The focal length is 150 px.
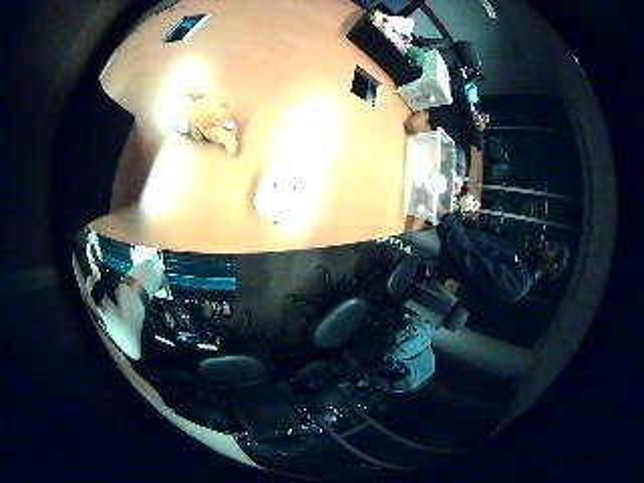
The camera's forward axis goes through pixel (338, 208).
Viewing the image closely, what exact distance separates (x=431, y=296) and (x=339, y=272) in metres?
1.74

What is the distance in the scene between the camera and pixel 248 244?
36.9 cm

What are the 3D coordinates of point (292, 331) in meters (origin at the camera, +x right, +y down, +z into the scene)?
(-0.533, 1.406, 1.334)

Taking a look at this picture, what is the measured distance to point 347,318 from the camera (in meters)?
1.00

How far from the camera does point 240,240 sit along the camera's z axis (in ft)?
1.17

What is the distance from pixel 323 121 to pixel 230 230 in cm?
42.0

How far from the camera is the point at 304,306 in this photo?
1374 millimetres

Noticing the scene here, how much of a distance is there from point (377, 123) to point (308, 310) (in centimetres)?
177.3

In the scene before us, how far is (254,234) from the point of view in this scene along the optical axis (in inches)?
14.85

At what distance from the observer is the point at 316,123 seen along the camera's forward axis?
43.4 cm

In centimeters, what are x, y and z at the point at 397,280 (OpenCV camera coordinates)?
(56.5, 74.0, 134.2)

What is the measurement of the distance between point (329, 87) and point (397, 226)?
69.7 cm

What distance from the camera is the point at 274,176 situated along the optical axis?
312 millimetres

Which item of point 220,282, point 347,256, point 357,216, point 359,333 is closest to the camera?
point 220,282

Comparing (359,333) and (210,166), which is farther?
(359,333)

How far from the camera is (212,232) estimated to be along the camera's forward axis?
12.18 inches

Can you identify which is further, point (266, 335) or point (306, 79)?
point (266, 335)

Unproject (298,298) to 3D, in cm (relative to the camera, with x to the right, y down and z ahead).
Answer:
(-38.5, 86.5, 123.8)

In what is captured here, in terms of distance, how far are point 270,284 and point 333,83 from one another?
4.713 ft

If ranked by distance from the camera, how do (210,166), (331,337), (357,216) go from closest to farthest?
(210,166), (357,216), (331,337)

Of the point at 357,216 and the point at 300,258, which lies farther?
the point at 300,258

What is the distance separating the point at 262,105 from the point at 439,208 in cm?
104.3

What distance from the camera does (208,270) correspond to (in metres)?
0.34
